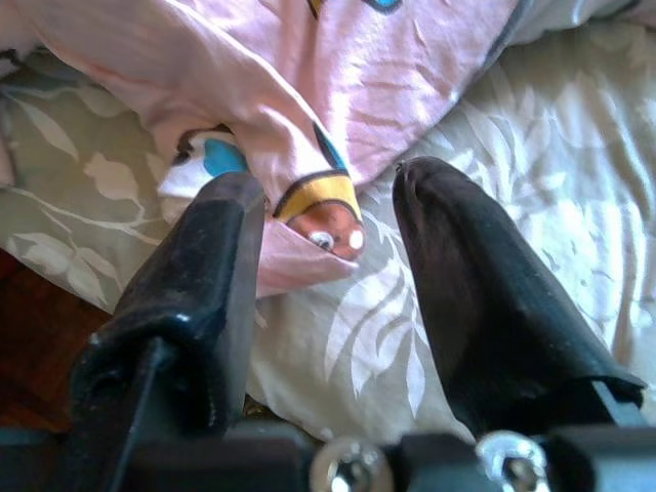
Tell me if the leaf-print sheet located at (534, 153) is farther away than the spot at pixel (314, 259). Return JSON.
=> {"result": true}
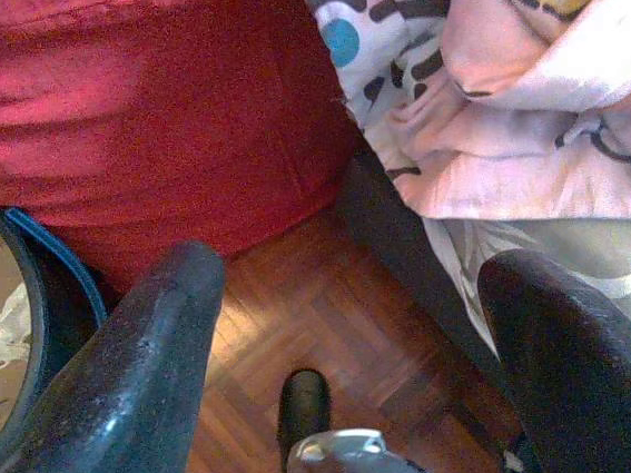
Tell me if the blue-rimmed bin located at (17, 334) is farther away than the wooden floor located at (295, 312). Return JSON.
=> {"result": false}
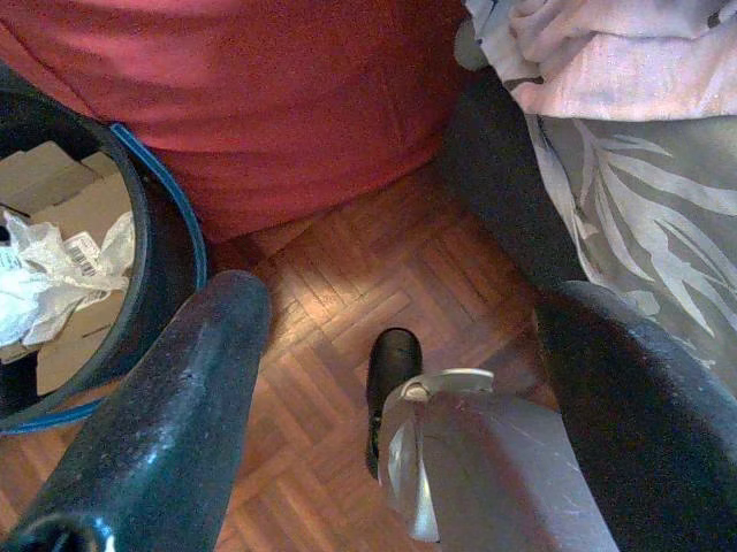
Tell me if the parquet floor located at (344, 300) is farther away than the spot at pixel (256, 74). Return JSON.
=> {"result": true}
